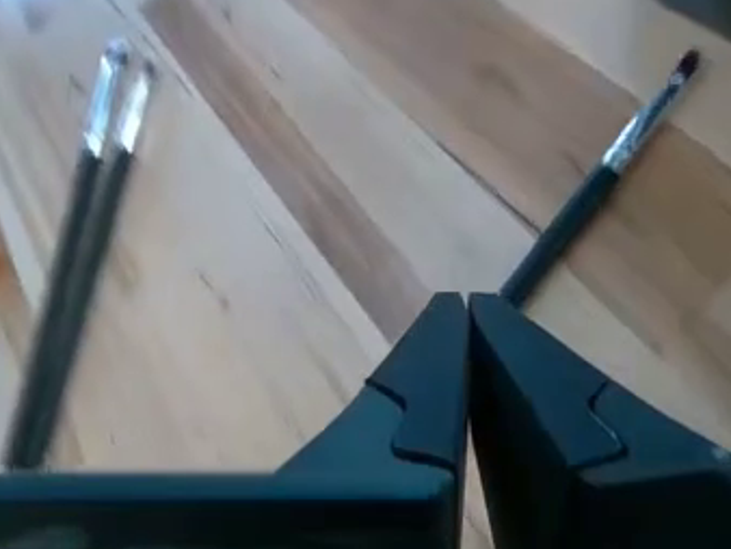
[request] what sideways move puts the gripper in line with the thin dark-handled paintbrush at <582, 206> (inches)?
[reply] 1.2 in to the right.
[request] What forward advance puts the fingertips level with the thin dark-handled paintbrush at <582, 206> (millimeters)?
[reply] Approximately 62 mm.
